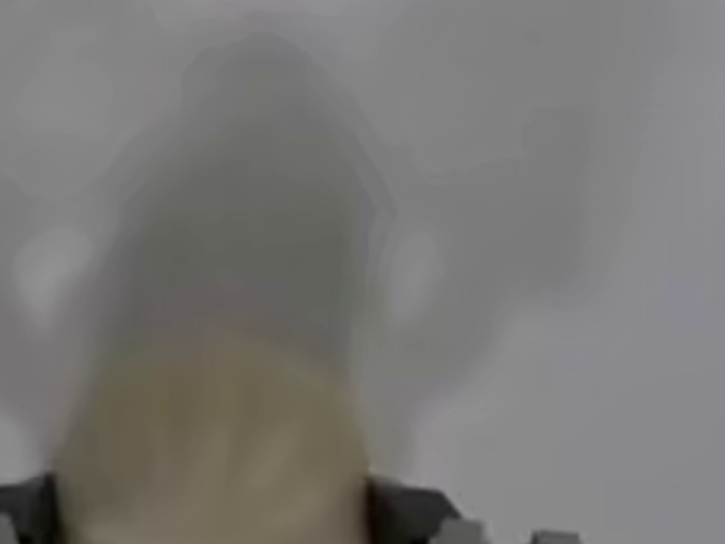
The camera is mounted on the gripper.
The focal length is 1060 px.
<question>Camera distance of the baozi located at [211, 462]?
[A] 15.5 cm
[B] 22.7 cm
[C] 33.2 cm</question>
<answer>B</answer>
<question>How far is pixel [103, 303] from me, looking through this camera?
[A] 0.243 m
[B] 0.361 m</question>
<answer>A</answer>
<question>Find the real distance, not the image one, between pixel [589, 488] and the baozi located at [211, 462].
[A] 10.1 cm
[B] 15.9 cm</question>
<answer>A</answer>
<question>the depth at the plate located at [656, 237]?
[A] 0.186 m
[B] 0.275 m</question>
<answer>B</answer>
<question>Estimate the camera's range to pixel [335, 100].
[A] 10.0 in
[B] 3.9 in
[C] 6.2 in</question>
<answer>A</answer>
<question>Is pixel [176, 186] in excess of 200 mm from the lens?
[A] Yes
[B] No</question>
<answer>A</answer>
